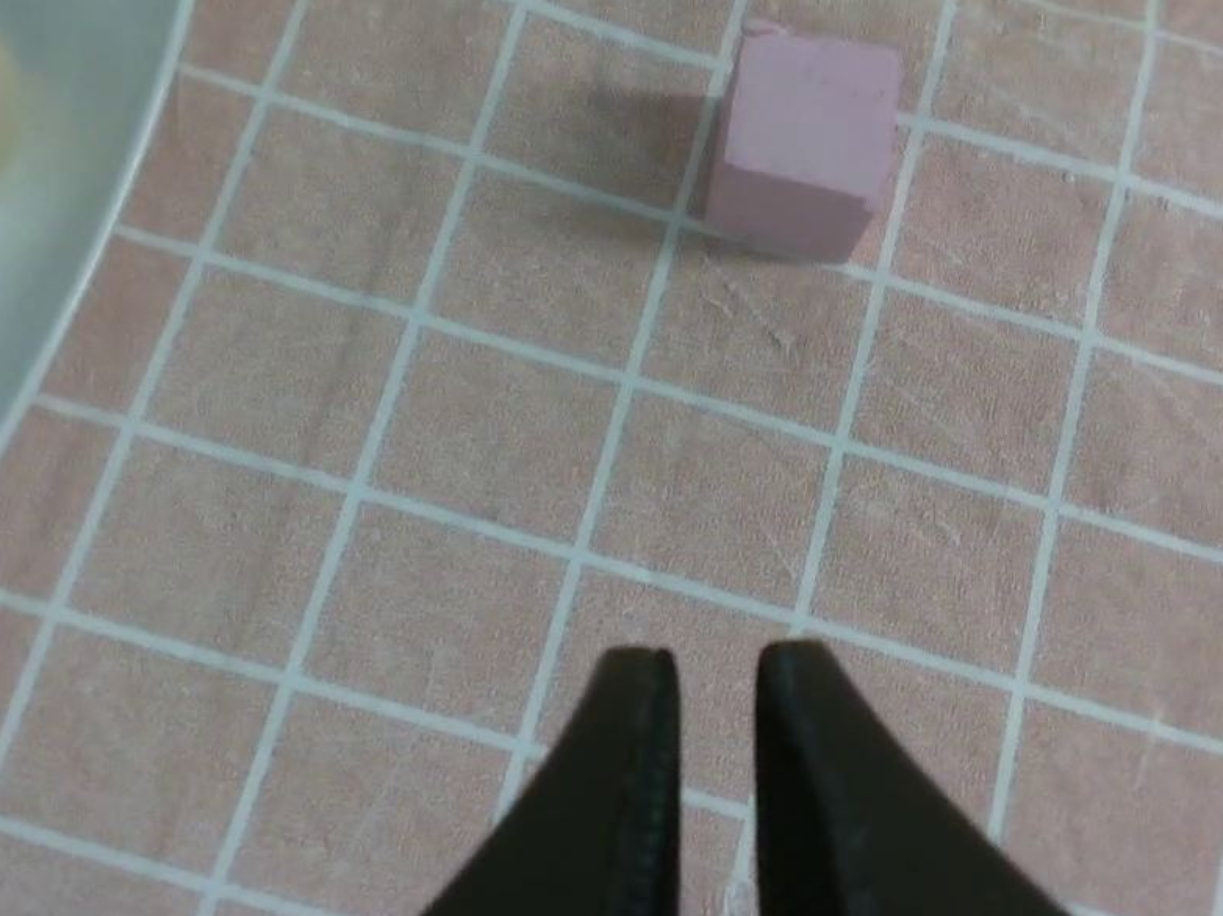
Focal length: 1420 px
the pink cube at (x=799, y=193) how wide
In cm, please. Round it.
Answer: roughly 4 cm
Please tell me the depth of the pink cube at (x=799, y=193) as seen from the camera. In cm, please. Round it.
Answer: roughly 29 cm
